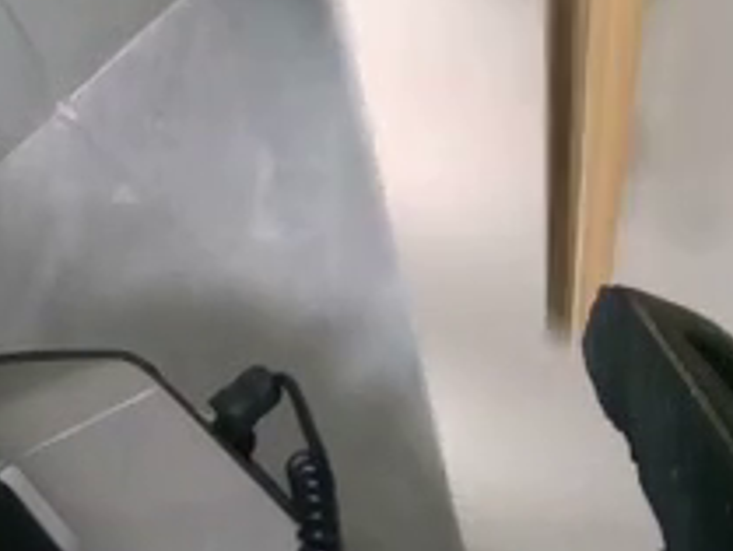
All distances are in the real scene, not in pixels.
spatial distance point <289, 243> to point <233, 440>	6 in.
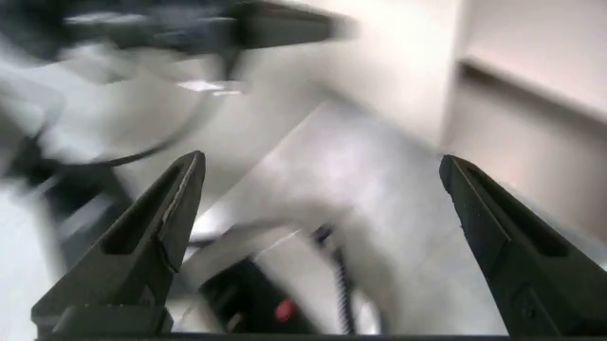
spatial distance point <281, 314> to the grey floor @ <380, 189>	16 in.
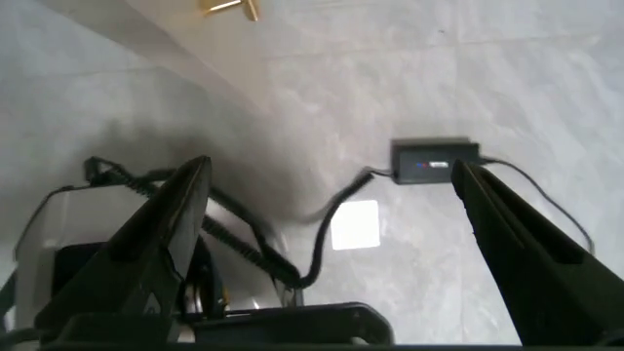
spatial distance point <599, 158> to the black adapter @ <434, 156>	18 in.
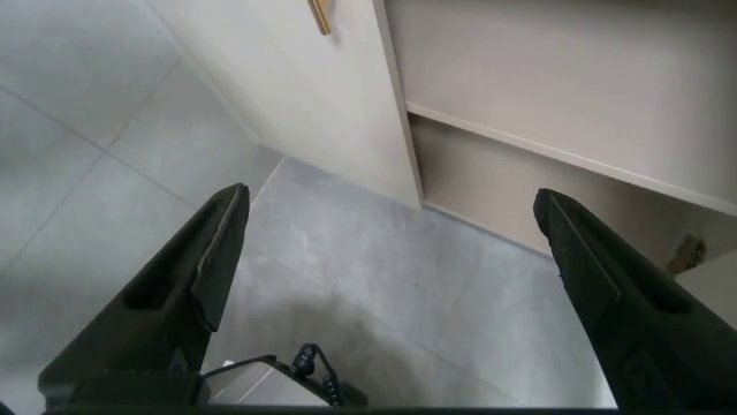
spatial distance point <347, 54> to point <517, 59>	9 in.
